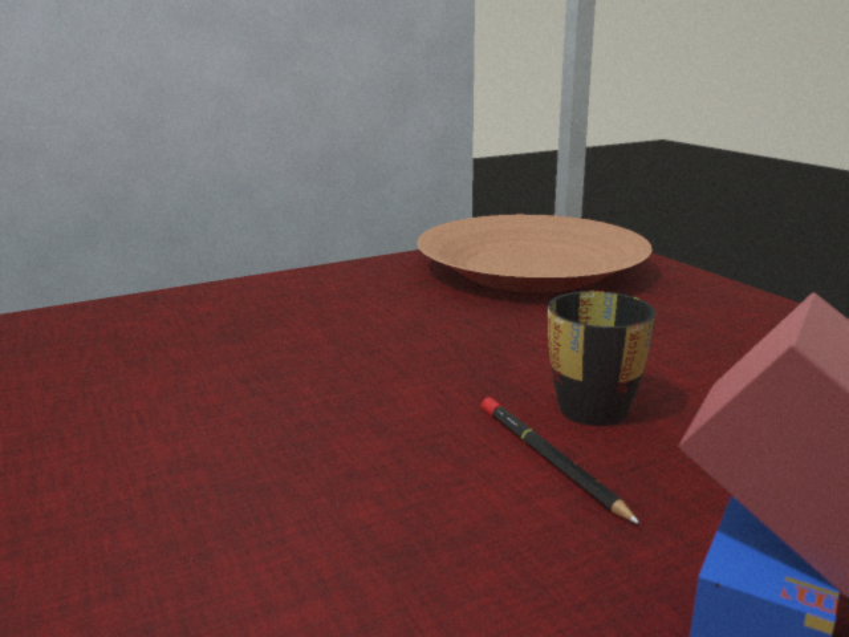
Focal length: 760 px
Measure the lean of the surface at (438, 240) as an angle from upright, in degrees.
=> 59°
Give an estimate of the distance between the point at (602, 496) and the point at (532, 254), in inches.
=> 14 inches
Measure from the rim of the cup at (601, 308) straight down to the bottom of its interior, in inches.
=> 2 inches
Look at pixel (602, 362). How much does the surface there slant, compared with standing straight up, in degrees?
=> 6°
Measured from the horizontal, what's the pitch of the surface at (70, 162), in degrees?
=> 90°
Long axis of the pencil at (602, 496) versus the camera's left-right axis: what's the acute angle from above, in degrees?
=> 63°
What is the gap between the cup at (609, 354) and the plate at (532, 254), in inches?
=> 5 inches
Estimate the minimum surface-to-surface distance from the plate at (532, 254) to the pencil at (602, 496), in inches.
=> 6 inches
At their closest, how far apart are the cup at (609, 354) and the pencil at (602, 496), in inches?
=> 1 inch
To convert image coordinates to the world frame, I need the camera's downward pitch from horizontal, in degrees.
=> 21°
